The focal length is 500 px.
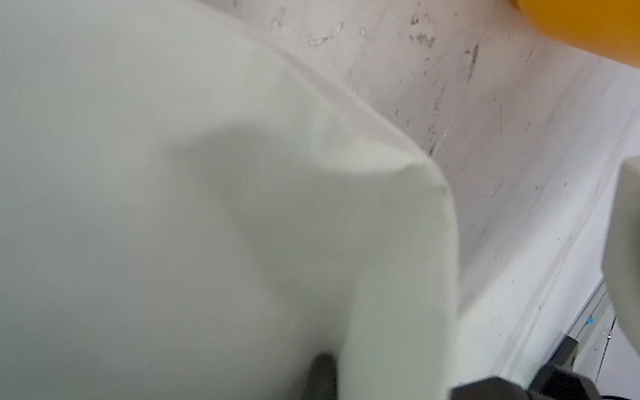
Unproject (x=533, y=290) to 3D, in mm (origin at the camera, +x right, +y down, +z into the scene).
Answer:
(129, 48, 311)

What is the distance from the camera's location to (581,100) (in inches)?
10.20

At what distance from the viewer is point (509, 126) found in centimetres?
19.6

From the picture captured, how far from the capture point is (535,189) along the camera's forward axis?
0.249 meters

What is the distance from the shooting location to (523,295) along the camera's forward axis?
11.81 inches

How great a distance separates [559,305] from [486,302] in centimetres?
17.3

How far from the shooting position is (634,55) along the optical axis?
0.437 ft

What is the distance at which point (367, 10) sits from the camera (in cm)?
11.0

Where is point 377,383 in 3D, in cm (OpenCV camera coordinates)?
(0.9, 2.6, 8.5)

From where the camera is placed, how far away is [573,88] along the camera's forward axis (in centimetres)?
24.1

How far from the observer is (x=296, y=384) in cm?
10.6

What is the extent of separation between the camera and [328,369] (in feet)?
0.312

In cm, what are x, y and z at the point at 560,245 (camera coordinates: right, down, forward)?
(15.6, 2.5, 32.7)
